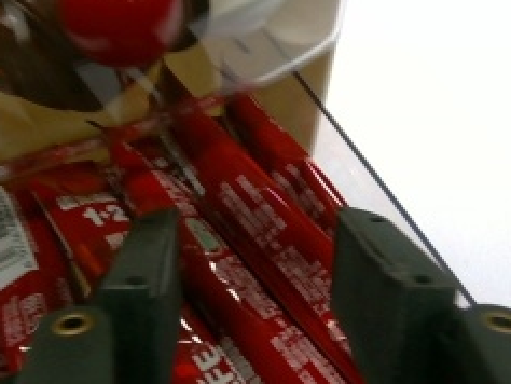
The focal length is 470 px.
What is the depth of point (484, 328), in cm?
6.6
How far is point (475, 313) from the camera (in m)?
0.069
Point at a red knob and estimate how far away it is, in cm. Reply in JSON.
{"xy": [119, 3], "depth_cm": 6.3}
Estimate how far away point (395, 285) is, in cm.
7.2
